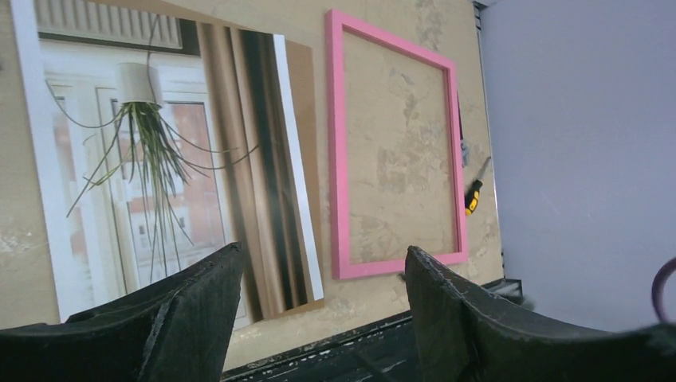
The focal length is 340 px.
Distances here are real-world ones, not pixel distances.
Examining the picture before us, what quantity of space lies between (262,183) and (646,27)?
2.602 feet

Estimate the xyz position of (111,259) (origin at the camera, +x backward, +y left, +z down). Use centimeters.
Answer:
(-35.7, 24.4, 6.8)

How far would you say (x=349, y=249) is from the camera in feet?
1.738

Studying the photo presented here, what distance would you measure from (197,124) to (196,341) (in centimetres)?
37.8

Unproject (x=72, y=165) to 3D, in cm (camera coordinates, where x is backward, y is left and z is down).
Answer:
(-34.5, 27.6, -3.0)

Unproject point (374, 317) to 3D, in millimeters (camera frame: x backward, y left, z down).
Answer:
(-570, -52, 205)

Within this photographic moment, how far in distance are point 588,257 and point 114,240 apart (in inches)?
34.42

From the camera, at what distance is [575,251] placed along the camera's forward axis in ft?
2.504

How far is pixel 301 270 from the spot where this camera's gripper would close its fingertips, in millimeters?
358

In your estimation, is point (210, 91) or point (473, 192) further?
point (473, 192)

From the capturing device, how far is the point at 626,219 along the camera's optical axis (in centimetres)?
68.9

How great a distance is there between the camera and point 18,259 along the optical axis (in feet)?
1.036

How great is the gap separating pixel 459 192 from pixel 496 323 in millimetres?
689

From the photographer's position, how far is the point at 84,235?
34.5 cm

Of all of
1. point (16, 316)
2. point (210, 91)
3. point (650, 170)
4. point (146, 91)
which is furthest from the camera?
point (650, 170)

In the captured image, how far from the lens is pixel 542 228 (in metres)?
0.818

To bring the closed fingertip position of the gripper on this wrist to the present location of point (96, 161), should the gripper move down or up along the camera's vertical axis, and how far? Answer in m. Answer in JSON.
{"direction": "up", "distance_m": 0.058}

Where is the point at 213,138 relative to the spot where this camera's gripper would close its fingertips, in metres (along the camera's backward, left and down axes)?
(-0.285, 0.157, -0.094)

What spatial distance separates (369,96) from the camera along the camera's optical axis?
61.5cm

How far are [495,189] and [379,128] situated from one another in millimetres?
456

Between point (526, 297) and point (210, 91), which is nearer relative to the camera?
point (210, 91)

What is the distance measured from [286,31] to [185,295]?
51.3 cm

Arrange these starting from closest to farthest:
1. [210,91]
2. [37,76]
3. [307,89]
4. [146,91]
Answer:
1. [37,76]
2. [146,91]
3. [210,91]
4. [307,89]

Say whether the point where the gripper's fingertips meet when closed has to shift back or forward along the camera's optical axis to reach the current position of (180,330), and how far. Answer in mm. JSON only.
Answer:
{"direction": "back", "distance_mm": 62}

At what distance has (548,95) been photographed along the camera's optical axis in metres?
0.804

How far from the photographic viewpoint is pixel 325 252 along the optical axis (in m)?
0.522

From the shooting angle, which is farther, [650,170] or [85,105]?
[650,170]
